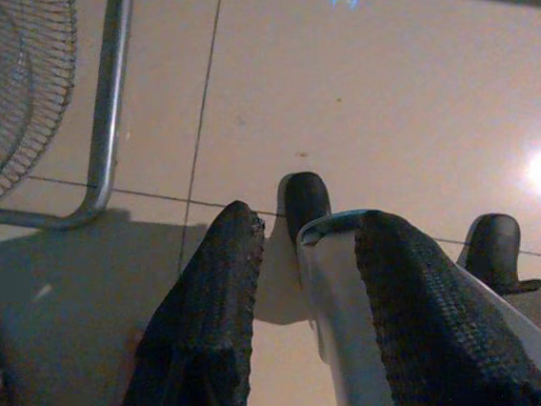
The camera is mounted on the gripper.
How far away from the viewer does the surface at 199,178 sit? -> 610mm
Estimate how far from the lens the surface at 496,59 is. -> 595mm
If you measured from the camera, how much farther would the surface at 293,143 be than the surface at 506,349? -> 544mm
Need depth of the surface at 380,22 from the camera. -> 592mm
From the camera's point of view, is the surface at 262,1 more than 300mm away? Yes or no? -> yes
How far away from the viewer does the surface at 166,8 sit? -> 588mm
